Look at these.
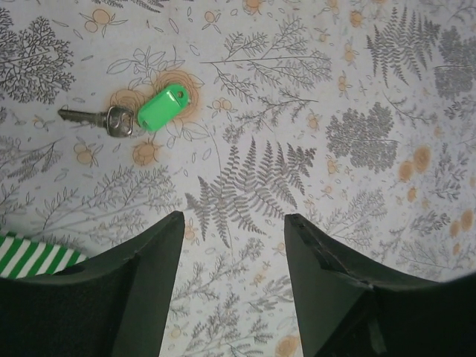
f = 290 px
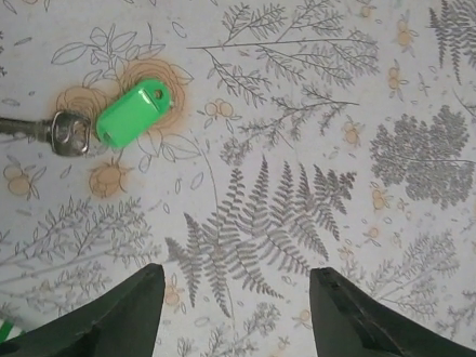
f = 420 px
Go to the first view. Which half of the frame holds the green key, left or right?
left

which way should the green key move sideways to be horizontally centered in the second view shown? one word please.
right

